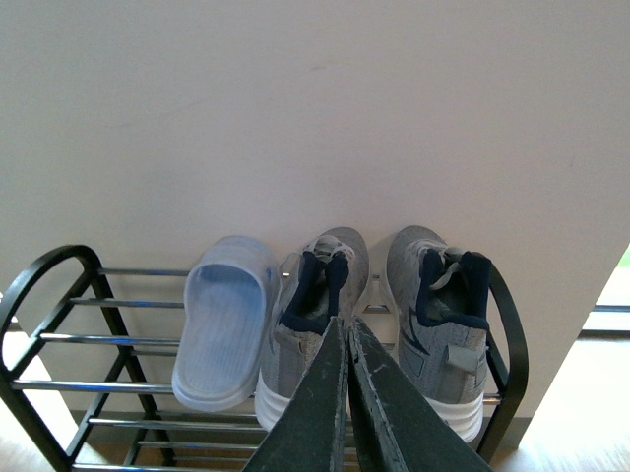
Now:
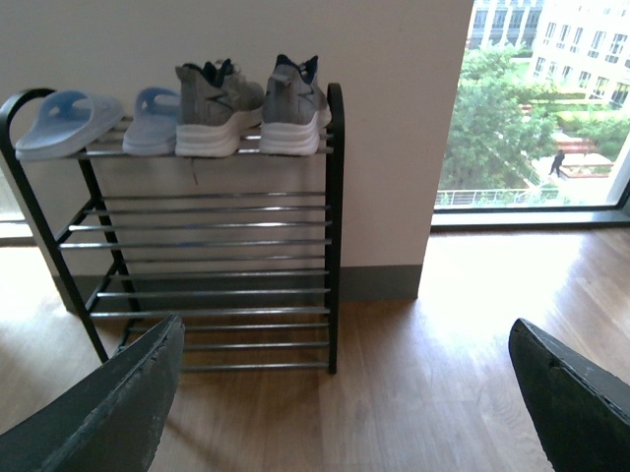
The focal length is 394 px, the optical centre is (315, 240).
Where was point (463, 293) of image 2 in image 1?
hidden
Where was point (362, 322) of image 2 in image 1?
hidden
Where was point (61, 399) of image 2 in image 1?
on the gripper
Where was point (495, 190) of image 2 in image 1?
hidden
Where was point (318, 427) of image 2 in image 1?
hidden
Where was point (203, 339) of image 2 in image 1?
hidden
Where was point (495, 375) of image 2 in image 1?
hidden
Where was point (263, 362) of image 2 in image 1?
hidden
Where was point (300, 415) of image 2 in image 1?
hidden
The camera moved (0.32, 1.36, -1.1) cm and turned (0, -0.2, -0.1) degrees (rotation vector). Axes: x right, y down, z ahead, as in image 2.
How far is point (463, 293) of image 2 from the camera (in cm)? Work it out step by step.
Same point in image 1: hidden, so can't triangulate
Depth ≈ 110.7 cm
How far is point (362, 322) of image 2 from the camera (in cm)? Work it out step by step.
Same point in image 1: hidden, so can't triangulate
Depth ≈ 101.1 cm
